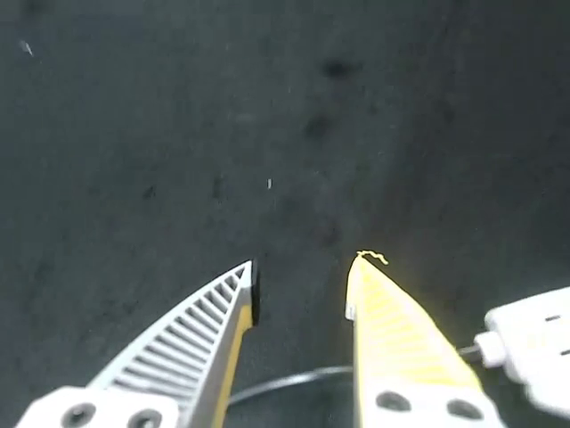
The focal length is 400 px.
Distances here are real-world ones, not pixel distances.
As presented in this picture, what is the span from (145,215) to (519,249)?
0.178 m

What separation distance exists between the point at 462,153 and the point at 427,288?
0.067 m

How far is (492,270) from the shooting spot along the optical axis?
0.176 m

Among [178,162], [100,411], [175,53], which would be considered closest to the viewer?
[100,411]

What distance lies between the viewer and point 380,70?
0.216m

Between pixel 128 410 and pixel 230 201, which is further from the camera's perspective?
pixel 230 201

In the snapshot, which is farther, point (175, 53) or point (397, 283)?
point (175, 53)

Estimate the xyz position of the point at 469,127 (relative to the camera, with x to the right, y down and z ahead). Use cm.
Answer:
(9.4, -4.0, 19.8)

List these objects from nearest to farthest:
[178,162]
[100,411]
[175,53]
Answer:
[100,411]
[178,162]
[175,53]

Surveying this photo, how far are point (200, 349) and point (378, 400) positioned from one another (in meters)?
0.039

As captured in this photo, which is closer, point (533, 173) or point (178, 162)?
point (533, 173)

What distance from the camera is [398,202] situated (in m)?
0.192

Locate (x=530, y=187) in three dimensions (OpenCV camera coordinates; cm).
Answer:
(11.6, -1.0, 18.4)

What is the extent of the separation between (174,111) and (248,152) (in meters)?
0.052

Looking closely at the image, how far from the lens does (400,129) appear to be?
20.4 centimetres

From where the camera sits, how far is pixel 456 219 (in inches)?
7.29

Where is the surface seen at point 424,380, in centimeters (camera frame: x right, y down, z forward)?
(2.9, 3.4, 8.0)

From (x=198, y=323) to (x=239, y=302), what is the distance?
1.4 centimetres

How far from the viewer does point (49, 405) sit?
72mm

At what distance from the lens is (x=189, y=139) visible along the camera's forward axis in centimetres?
22.2

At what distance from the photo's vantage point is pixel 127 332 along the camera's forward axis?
19.4 cm

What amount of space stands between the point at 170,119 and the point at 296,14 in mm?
95

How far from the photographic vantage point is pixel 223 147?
0.217m
